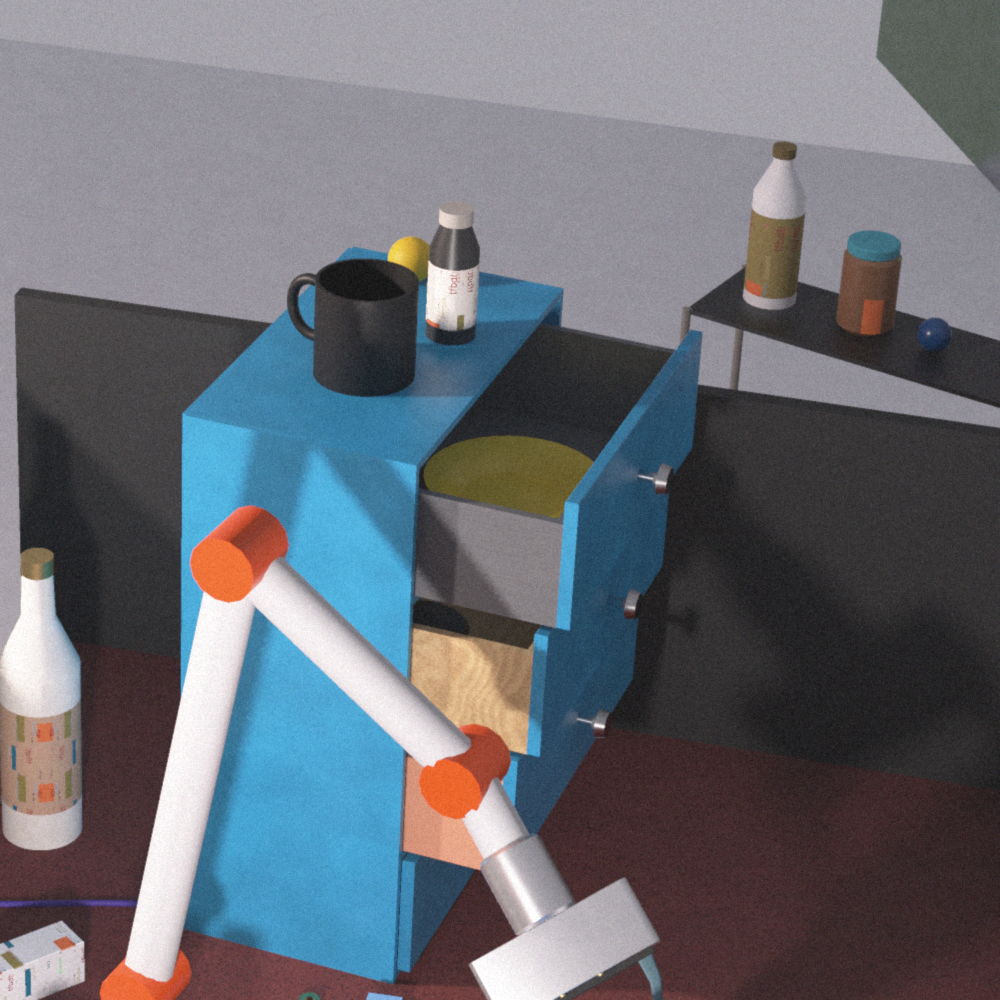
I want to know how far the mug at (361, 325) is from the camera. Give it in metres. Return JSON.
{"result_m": 2.70}

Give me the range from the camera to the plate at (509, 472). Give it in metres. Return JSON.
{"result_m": 2.89}

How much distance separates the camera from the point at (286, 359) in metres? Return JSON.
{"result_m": 2.79}

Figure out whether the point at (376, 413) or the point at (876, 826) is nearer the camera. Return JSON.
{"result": "point at (376, 413)"}

